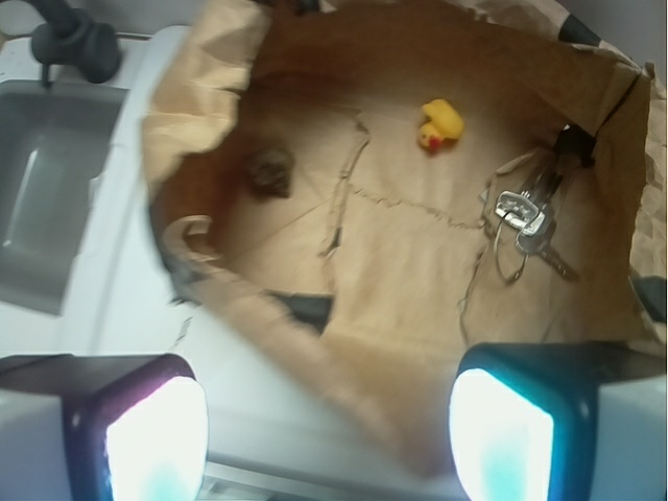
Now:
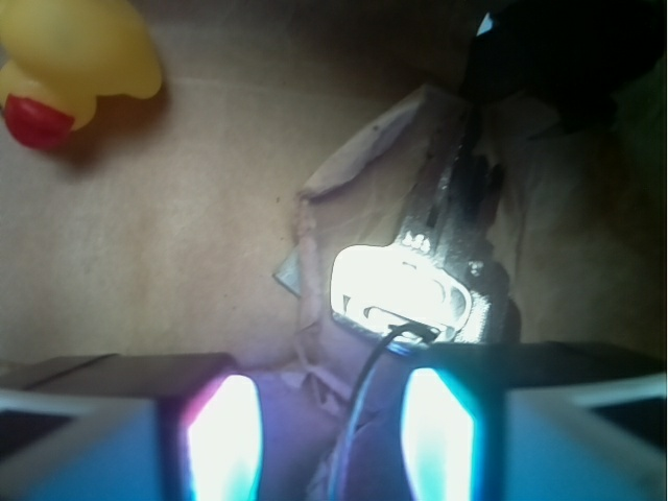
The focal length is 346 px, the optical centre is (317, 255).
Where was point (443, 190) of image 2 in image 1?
[538, 180]
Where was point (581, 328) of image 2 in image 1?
[578, 233]
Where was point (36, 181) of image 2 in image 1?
[419, 156]
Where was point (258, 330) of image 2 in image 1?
[471, 209]
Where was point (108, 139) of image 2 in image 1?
[439, 148]
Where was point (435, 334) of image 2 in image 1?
[526, 223]
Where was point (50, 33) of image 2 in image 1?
[446, 123]
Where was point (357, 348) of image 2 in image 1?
[500, 221]
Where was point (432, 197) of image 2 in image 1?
[533, 181]
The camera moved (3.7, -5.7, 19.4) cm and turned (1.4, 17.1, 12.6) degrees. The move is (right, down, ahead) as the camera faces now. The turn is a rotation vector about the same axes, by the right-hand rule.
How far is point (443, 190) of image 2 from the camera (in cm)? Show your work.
Match in image 1: (538, 180)
Lens distortion: too large to triangulate
Depth by eye ~ 7.9 cm
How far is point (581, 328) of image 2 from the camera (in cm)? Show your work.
Match in image 1: (578, 233)
Lens distortion: too large to triangulate
Depth by eye ~ 7.6 cm
